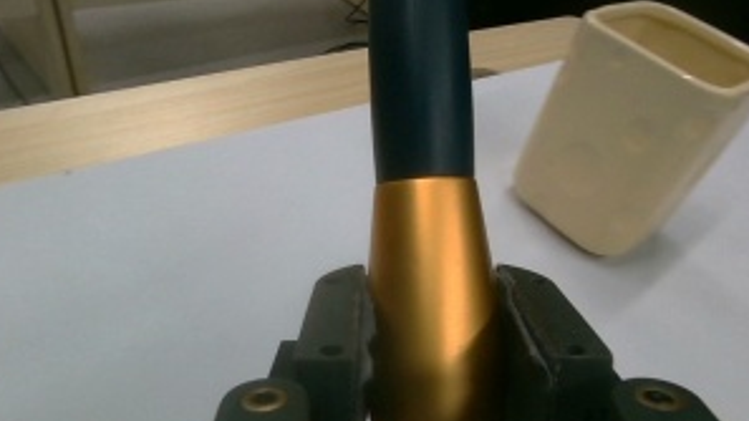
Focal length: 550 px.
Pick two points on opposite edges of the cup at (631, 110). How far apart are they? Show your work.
Real span ≈ 12.8 cm
Opposite edges: (546, 218), (700, 24)
Span in pixels = √((700 − 546)² + (218 − 24)²) = 248 px
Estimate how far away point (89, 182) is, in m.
0.272
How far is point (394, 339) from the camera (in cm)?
7.9
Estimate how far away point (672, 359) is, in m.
0.271
